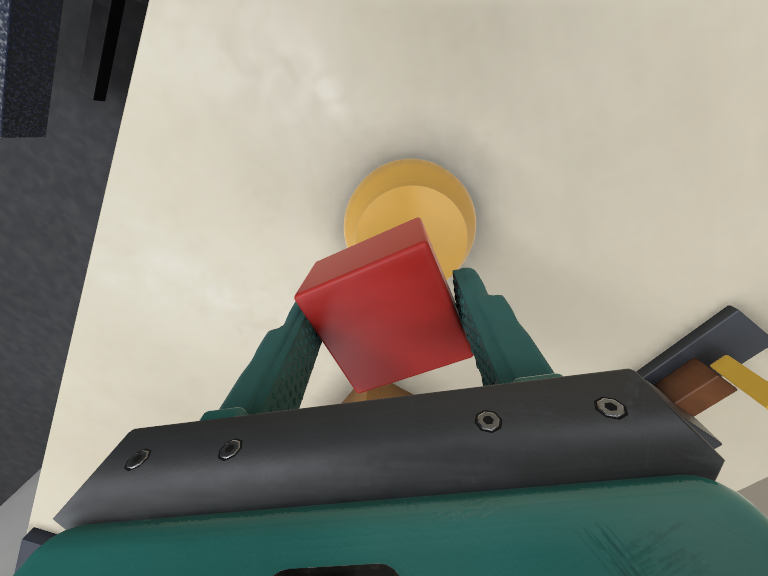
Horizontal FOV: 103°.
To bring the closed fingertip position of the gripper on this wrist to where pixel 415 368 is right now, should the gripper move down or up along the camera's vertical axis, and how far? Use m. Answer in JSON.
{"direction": "down", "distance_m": 0.032}

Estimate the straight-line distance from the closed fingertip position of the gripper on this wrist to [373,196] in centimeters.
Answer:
11.5

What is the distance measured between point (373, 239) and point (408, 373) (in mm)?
66

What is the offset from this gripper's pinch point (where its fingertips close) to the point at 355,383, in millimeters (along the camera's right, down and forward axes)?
(-15, 40, -6)

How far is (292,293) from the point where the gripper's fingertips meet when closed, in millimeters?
209

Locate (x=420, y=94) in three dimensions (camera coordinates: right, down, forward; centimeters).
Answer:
(3.0, -15.7, 24.9)

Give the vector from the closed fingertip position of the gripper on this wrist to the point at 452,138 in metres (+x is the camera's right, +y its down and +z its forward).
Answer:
(0.057, -0.133, 0.110)

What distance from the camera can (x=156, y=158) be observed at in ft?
0.914

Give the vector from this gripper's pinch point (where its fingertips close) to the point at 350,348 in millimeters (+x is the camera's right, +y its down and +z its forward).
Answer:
(-16, 22, -15)

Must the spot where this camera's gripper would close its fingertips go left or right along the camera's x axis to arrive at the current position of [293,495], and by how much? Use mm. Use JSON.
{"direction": "left", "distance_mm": 16}

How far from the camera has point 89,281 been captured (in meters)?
0.339

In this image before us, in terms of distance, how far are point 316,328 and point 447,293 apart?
0.058m

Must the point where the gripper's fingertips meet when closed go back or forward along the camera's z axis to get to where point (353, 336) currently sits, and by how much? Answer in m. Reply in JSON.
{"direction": "back", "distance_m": 0.018}

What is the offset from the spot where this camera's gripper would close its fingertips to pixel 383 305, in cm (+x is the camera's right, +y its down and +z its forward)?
(-0.2, 0.2, -2.6)

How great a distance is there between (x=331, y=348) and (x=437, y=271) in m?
0.059

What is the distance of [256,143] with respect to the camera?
0.270 metres

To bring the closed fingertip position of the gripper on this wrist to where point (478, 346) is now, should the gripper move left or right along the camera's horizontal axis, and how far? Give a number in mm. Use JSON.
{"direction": "right", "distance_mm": 30}

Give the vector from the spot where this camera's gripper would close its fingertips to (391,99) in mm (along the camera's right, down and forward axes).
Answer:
(5, -160, 99)

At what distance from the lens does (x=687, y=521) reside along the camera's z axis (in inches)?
1.47

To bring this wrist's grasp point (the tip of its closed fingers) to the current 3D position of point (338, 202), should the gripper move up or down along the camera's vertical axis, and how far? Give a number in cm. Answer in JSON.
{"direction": "up", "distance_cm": 8.6}
